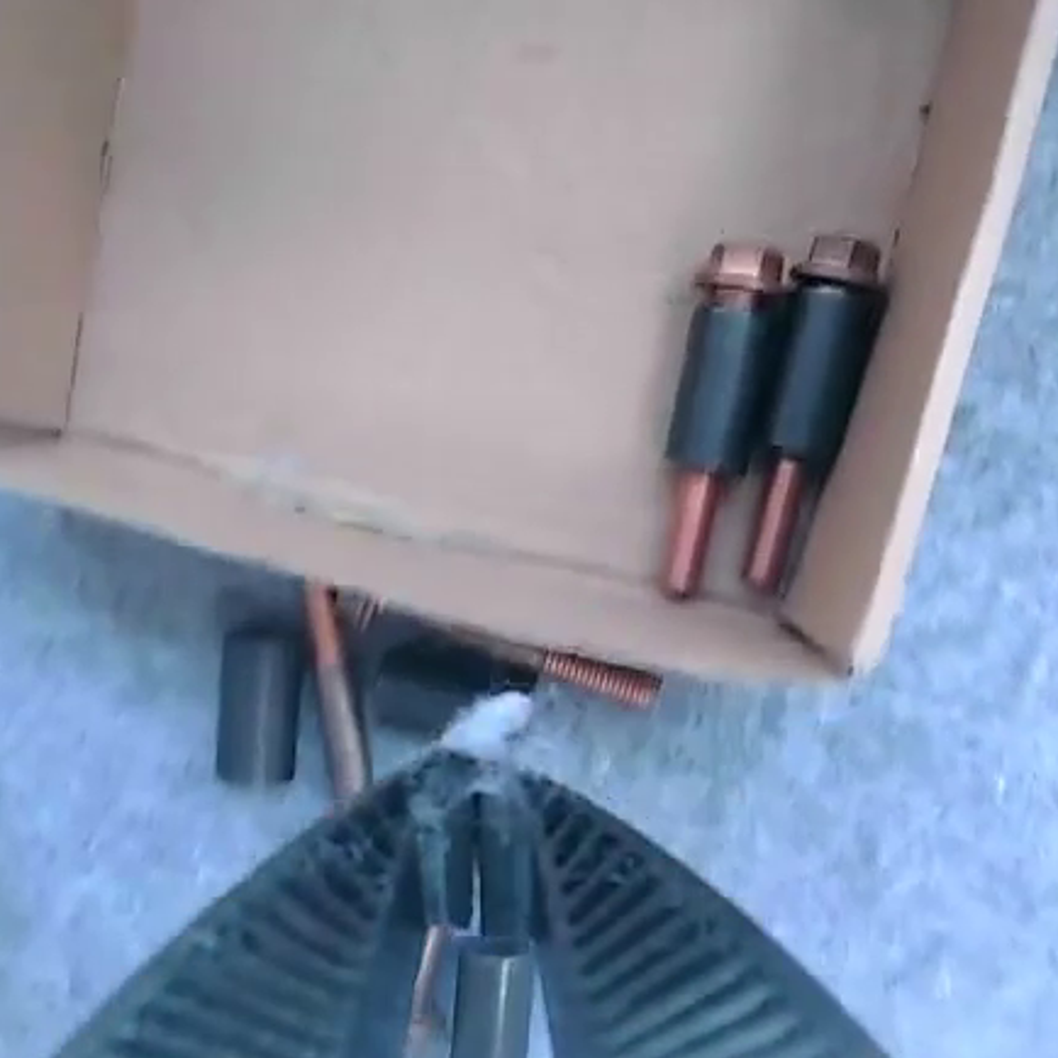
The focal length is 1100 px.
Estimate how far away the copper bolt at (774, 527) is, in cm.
24.3
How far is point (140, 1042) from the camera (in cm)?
8.2
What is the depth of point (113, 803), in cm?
27.1
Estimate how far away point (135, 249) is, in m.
0.256
